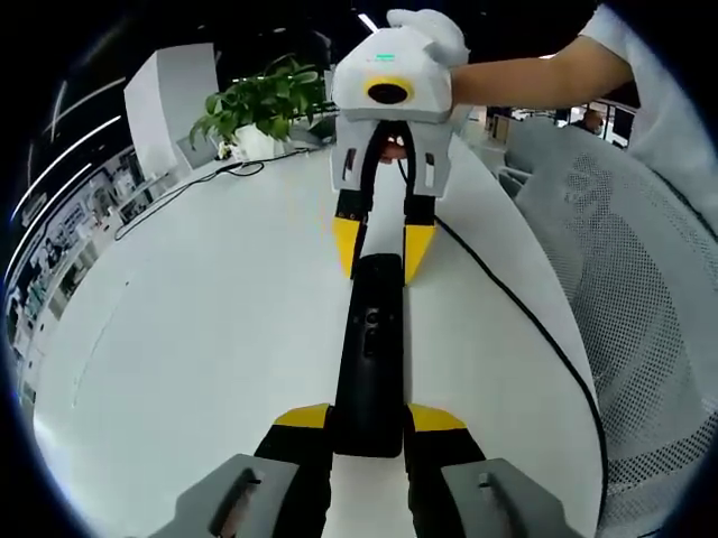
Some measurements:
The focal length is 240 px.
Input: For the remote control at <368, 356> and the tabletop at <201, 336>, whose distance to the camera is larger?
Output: the tabletop
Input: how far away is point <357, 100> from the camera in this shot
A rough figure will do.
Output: 12 cm
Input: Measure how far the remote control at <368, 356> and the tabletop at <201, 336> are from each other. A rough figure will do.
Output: 16 cm
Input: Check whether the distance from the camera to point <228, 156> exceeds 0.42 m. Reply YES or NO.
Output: YES
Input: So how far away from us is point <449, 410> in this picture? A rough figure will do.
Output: 12 cm
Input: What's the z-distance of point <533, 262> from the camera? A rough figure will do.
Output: 21 cm
